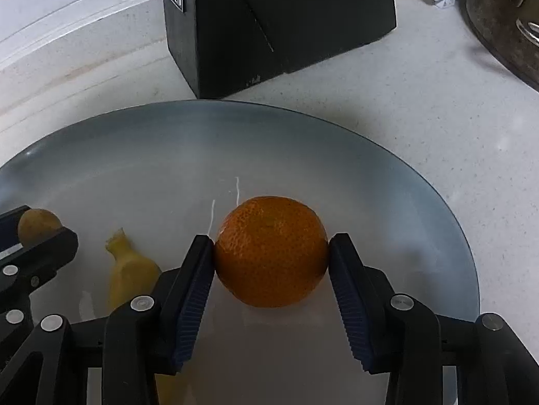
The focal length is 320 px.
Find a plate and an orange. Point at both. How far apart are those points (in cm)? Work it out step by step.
Plate: at (421, 196), depth ≈ 13.6 cm
Orange: at (271, 250), depth ≈ 10.8 cm
Difference across the image ≈ 7.1 cm
Depth difference = 13.6 - 10.8 = 2.8 cm
Distance = √(difference across the image² + depth difference²) = √(7.1² + 2.8²) = 7.6 cm
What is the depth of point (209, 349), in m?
0.12
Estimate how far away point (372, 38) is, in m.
0.23
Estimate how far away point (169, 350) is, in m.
0.07
